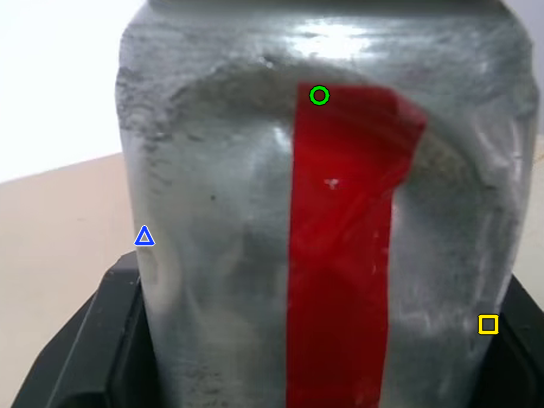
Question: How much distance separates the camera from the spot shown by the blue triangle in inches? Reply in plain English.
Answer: Along the camera's viewing axis, the spot shown by the blue triangle is 2.3 inches out.

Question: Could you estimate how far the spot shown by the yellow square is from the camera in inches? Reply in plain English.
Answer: The spot shown by the yellow square appears at a camera distance of 2.5 inches.

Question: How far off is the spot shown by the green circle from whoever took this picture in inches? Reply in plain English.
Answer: The depth at the spot shown by the green circle is 2.3 inches.

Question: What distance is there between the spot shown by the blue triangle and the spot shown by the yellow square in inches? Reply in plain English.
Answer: The actual distance between the spot shown by the blue triangle and the spot shown by the yellow square is close to 1.9 inches.

